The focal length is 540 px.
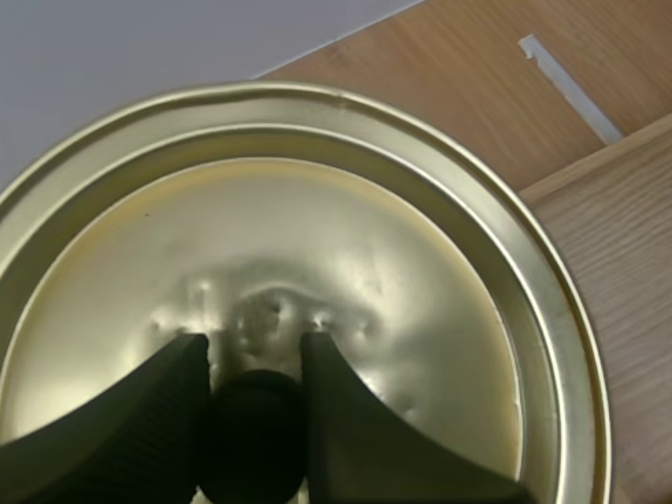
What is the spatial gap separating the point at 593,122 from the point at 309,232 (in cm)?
24.6

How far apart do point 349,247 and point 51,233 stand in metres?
0.08

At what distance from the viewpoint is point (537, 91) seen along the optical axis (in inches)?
12.72

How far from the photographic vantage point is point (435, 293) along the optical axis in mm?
143

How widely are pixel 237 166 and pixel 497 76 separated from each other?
24.0 centimetres

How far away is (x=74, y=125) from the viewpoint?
1.041 ft

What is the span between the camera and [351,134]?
0.446 feet

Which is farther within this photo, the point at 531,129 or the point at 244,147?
the point at 531,129

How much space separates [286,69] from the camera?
330 millimetres

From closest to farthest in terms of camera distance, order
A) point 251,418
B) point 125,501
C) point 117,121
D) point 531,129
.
point 125,501, point 251,418, point 117,121, point 531,129

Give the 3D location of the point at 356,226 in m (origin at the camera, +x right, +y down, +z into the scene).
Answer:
(0.005, -0.007, 0.143)

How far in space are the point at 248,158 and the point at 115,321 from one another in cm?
5.5

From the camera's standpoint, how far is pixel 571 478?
0.13 metres

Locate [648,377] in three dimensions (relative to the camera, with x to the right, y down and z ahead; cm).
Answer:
(14.9, 6.0, 26.2)

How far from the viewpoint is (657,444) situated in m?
0.25

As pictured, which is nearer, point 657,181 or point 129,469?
point 129,469

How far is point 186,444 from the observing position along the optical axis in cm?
10.5

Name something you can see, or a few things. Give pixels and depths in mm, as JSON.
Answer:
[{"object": "shiny gold metal lid", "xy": [274, 223], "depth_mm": 141}]
